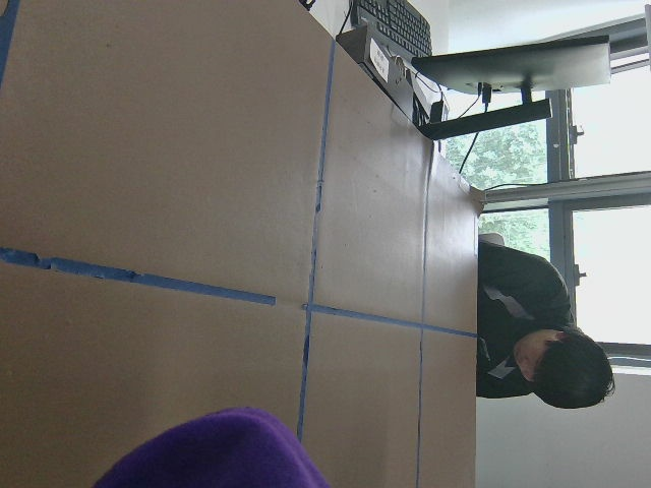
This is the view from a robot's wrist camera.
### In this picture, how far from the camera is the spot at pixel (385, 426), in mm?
From the lens, the spot at pixel (385, 426) is about 792 millimetres away.

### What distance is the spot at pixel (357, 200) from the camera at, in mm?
The spot at pixel (357, 200) lies at roughly 748 millimetres from the camera.

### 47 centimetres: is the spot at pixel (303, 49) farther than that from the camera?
Yes.

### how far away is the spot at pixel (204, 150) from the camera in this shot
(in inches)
The camera is separated from the spot at pixel (204, 150) by 18.8 inches.

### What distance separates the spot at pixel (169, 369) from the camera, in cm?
The depth of the spot at pixel (169, 369) is 42.8 centimetres.

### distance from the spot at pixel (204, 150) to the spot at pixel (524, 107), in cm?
Between the spot at pixel (204, 150) and the spot at pixel (524, 107), the distance is 80.6 centimetres.

